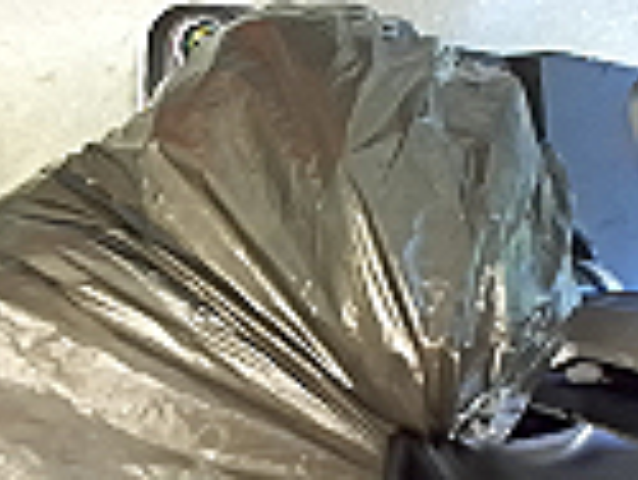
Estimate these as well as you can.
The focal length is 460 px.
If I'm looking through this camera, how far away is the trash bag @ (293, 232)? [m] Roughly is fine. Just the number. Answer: 0.14
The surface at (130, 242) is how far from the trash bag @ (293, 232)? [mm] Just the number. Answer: 55
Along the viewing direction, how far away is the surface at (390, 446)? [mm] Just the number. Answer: 125
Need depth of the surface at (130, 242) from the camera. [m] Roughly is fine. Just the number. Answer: 0.15
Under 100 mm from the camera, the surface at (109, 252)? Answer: No
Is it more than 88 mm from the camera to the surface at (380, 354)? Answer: Yes
